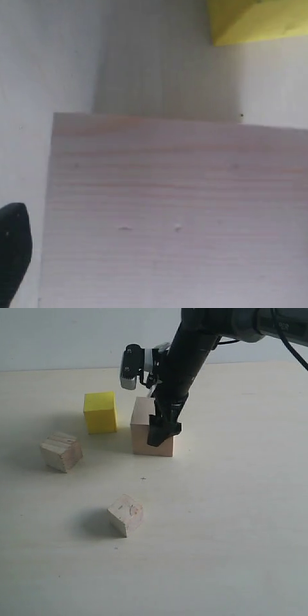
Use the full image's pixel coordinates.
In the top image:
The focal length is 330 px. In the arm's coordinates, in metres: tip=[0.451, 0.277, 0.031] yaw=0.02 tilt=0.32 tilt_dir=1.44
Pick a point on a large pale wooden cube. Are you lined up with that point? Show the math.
Large pale wooden cube: at (189, 186)
Spot straight below the gripper: (165, 225)
Error right in the image ≈ 0.004 m
Error up in the image ≈ 0.018 m
Image right, in the arm's axes = (cos(yaw), sin(yaw)) = (cos(0.02), sin(0.02)) = (1.000, 0.020)
Image up, in the arm's axes = (-sin(yaw), cos(yaw)) = (-0.020, 1.000)
Move = error right × image right + error up × image up = 0.004 × (1.000, 0.020) + 0.018 × (-0.020, 1.000) = (0.004, 0.018) m
New position = tip + move = (0.451, 0.277) + (0.004, 0.018) = (0.455, 0.295) m
Length of the move = √(0.004² + 0.018²) = 0.018 m
Lined up (within 0.02 m)? 0.018 < 0.02, so yes
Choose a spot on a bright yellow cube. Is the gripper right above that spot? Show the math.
Bright yellow cube: at (284, 9)
Spot straight below the gripper: (165, 225)
Error right in the image ≈ 0.045 m
Error up in the image ≈ 0.080 m
Image right, in the arm's axes = (cos(yaw), sin(yaw)) = (cos(0.02), sin(0.02)) = (1.000, 0.020)
Image up, in the arm's axes = (-sin(yaw), cos(yaw)) = (-0.020, 1.000)
Move = error right × image right + error up × image up = 0.045 × (1.000, 0.020) + 0.080 × (-0.020, 1.000) = (0.043, 0.081) m
New position = tip + move = (0.451, 0.277) + (0.043, 0.081) = (0.494, 0.358) m
Length of the move = √(0.043² + 0.081²) = 0.092 m
Lined up (within 0.02 m)? 0.092 ≥ 0.02, so no
